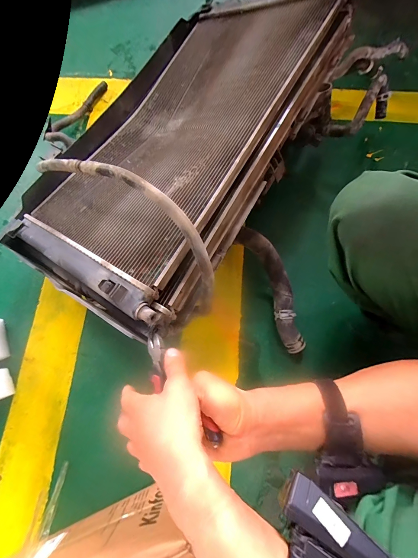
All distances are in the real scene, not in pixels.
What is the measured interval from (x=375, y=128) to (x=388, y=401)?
75.4 centimetres

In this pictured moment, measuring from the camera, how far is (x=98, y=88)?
0.738 meters

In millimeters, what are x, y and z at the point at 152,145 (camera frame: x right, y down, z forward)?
(-124, -288, 552)

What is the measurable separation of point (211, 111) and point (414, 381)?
1.760ft

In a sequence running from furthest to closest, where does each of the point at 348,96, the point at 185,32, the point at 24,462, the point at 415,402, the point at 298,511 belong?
the point at 348,96, the point at 185,32, the point at 24,462, the point at 415,402, the point at 298,511

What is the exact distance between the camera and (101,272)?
0.389 metres

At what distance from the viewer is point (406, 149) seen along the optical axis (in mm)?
704

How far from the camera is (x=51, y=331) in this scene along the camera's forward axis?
0.584 m

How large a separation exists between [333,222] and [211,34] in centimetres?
62.1

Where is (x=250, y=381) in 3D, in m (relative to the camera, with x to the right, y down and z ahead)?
(0.084, 0.210, 0.562)

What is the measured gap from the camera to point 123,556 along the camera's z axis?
1.130ft

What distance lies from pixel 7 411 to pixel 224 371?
1.508 feet

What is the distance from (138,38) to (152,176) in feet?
2.311

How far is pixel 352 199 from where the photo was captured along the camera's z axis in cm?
30.4

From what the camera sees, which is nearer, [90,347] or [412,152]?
[90,347]

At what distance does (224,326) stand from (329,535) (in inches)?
15.90

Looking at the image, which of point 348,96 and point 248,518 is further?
point 348,96

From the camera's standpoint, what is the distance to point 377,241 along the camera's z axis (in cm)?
29.3

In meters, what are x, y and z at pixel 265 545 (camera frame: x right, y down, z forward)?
(0.037, 0.180, 0.191)

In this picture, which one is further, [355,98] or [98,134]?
[355,98]

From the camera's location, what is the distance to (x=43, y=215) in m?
0.503

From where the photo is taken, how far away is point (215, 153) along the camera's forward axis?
0.438 meters

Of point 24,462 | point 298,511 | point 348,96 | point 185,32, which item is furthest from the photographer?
point 348,96
